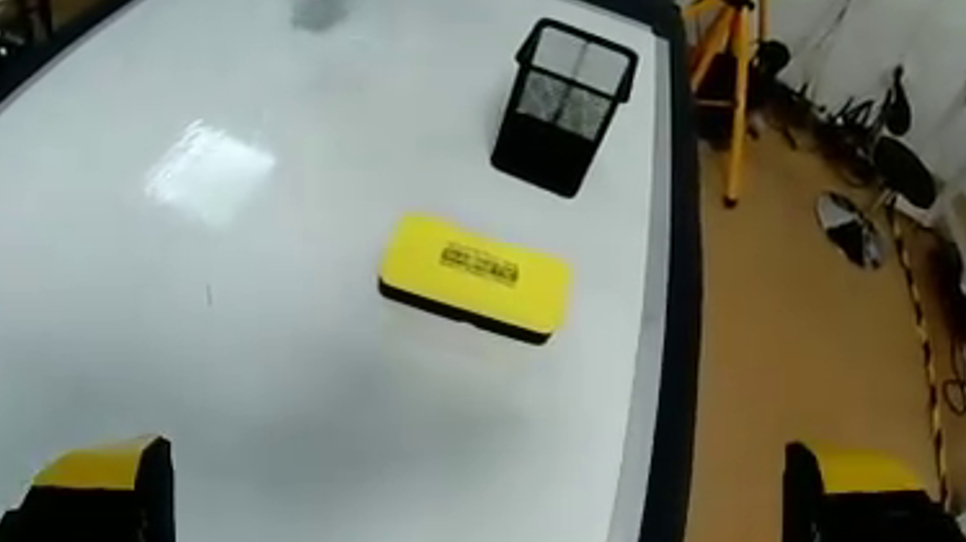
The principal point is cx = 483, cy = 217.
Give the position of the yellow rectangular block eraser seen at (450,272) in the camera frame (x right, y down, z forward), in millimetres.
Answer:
-16, 33, 310
